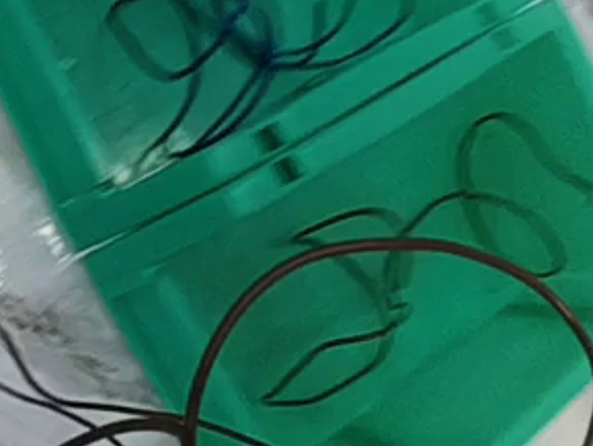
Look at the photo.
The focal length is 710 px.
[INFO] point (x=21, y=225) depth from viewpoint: 9.3 inches.
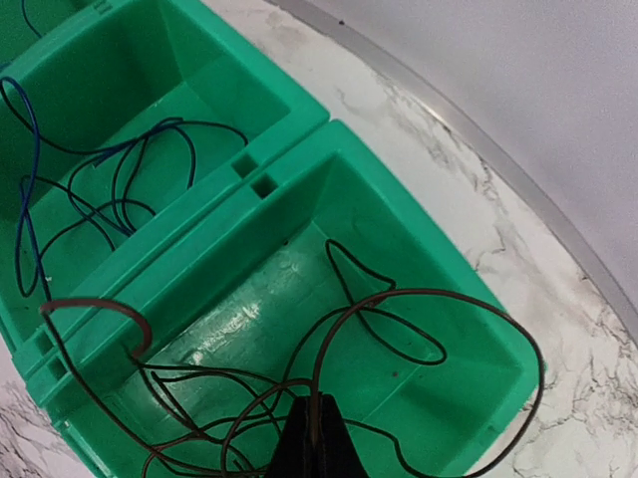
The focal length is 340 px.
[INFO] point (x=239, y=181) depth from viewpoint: 4.0 inches.
